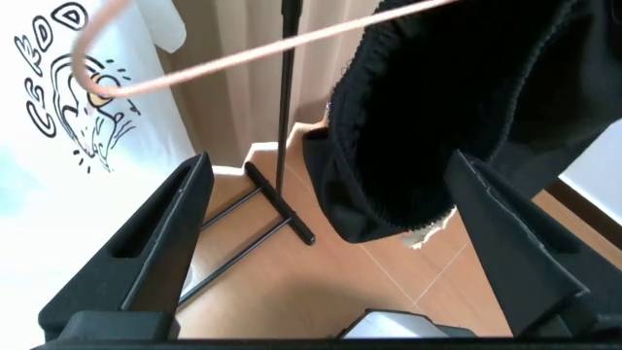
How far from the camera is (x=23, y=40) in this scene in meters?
0.31

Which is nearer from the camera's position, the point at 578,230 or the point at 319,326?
the point at 319,326

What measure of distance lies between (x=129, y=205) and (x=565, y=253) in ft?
1.75

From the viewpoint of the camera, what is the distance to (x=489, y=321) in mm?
1097

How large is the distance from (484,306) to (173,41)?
125.8cm

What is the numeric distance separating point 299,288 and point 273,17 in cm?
83.3

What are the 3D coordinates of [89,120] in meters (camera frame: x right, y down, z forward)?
(-0.307, -0.076, 0.445)

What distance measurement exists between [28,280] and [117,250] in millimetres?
287

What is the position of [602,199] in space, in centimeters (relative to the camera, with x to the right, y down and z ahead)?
(113.1, 10.2, 119.7)

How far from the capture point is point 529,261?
0.351 feet

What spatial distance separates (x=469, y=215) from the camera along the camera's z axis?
0.15 metres

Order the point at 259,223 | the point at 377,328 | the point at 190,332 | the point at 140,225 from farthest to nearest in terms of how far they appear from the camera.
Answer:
the point at 259,223
the point at 190,332
the point at 377,328
the point at 140,225

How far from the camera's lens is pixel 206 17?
635 mm

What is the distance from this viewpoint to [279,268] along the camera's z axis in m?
1.10

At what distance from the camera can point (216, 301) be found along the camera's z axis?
1.03 meters

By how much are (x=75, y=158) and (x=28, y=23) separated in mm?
140

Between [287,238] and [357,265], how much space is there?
27.2 cm

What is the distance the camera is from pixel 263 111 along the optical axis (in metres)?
1.05

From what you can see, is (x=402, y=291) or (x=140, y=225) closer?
(x=140, y=225)

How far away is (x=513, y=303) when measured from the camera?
0.374ft

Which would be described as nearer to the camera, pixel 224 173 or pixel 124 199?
pixel 124 199

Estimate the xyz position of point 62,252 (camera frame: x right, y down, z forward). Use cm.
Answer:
(-27.1, 8.8, 34.8)

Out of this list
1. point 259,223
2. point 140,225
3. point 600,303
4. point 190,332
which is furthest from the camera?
point 259,223
